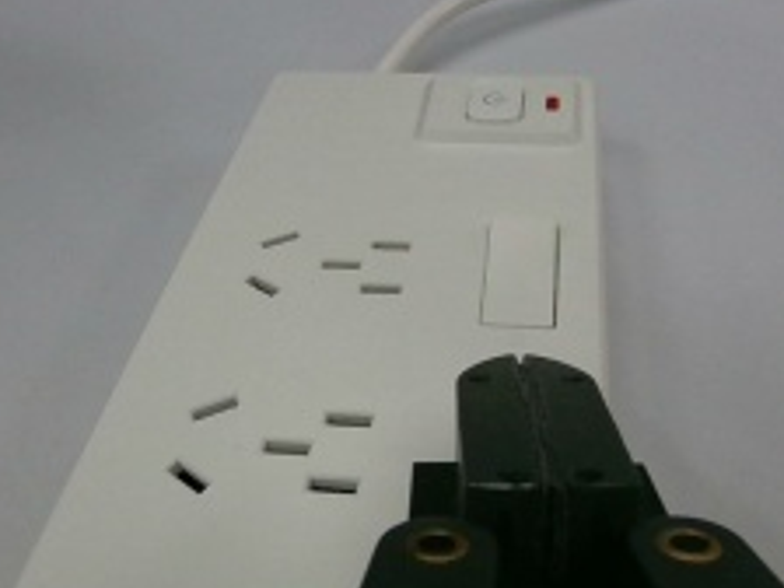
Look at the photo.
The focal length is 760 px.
The switch at x=519, y=295 width? I need it in centimeters.
Answer:
1.3 centimeters
